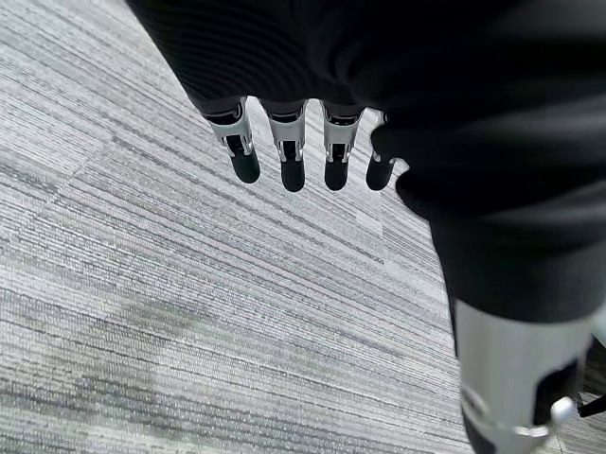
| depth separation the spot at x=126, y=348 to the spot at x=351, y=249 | 27 centimetres |
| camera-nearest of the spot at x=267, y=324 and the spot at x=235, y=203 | The spot at x=267, y=324 |
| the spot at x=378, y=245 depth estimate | 59 centimetres |
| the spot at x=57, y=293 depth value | 25 centimetres |
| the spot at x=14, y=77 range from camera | 32 centimetres |
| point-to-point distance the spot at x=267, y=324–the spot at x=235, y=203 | 18 centimetres |
